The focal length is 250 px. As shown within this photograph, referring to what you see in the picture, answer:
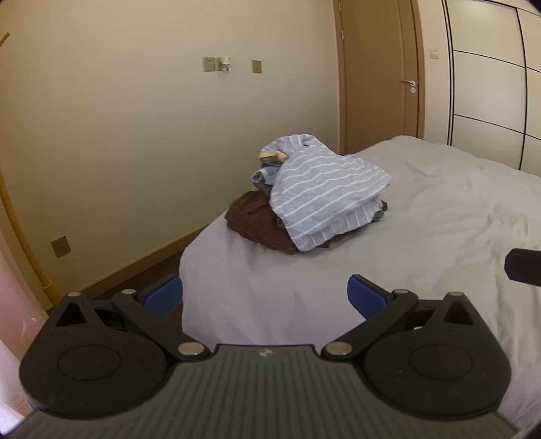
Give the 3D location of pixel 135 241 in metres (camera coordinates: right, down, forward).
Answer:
(-0.735, 0.116, 1.270)

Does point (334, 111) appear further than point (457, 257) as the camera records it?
Yes

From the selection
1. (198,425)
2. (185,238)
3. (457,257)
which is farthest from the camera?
(185,238)

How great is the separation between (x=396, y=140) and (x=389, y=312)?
1381mm

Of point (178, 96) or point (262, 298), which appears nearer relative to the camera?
point (262, 298)

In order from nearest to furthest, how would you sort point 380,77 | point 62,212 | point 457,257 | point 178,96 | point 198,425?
point 198,425, point 457,257, point 62,212, point 178,96, point 380,77

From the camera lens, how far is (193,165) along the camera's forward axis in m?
1.441

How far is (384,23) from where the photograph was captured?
1.827m

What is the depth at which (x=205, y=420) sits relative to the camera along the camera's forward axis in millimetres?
37

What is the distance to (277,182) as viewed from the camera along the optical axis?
40.7 centimetres

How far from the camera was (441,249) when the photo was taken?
0.374 metres

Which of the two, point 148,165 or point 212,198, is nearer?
point 148,165

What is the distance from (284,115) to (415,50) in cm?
159.5

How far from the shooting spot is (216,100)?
1.417 meters

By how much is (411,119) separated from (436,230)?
2.296m

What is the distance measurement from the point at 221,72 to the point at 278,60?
0.593 metres

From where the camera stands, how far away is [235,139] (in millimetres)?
1631

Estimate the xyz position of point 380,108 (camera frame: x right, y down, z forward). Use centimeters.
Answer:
(122.0, -120.4, 232.3)

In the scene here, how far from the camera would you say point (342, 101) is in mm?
2603

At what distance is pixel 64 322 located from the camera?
0.062 metres

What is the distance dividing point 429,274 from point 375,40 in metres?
2.772

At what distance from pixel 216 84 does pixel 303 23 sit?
4.086ft

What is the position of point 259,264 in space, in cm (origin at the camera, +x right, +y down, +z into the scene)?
(-1.2, 7.3, 41.3)
